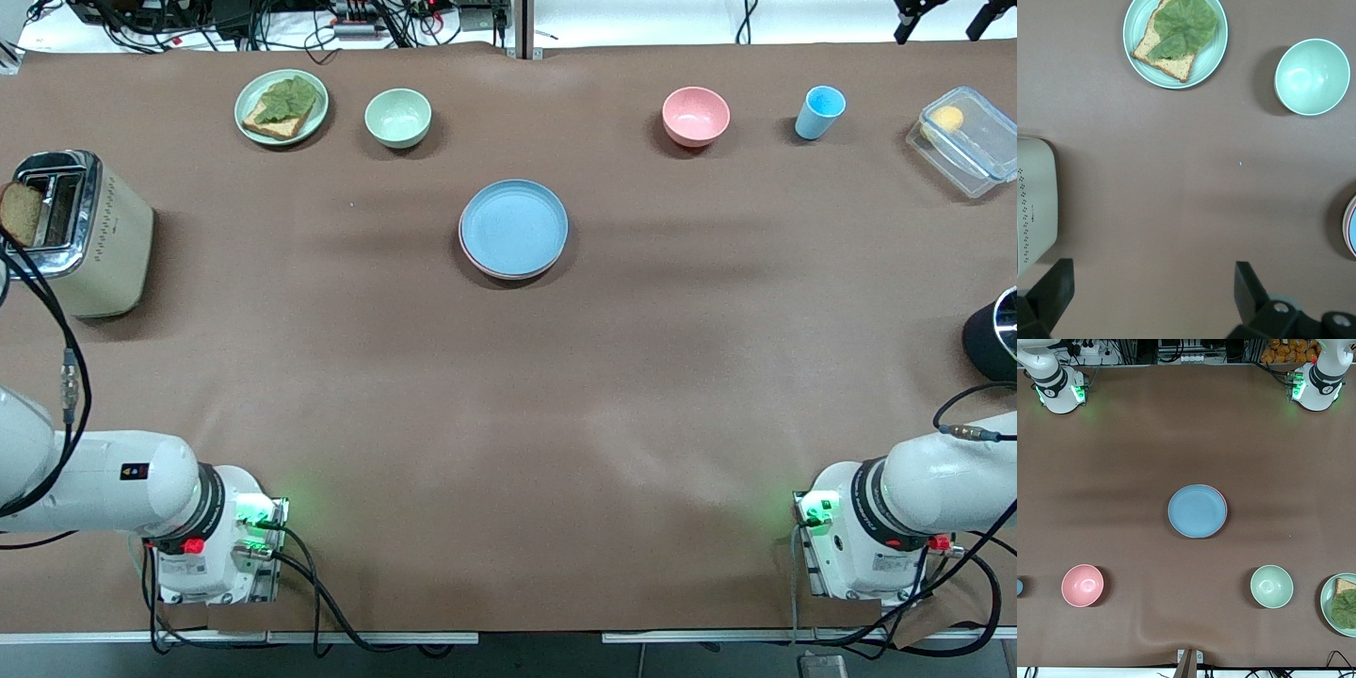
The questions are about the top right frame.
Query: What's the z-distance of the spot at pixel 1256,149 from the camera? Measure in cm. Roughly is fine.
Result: about 58 cm
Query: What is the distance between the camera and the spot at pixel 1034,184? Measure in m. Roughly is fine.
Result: about 0.47 m
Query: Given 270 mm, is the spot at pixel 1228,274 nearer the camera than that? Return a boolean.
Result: false
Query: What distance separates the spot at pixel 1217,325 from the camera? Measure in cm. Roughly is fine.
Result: about 64 cm
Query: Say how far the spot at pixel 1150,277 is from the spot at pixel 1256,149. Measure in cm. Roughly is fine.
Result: about 37 cm
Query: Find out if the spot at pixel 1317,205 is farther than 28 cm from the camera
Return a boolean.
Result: true
